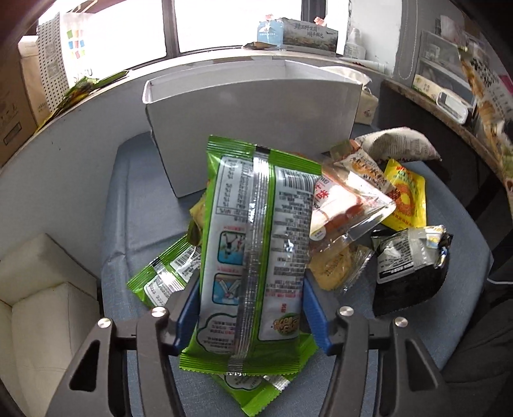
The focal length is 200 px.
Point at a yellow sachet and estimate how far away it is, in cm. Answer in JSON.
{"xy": [410, 203], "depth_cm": 20.0}
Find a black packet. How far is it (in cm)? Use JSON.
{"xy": [414, 285], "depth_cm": 11.5}
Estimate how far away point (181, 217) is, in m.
0.209
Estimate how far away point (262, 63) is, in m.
0.306
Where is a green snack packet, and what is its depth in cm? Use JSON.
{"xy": [259, 200], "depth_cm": 10.9}
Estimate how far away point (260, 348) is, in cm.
9.5
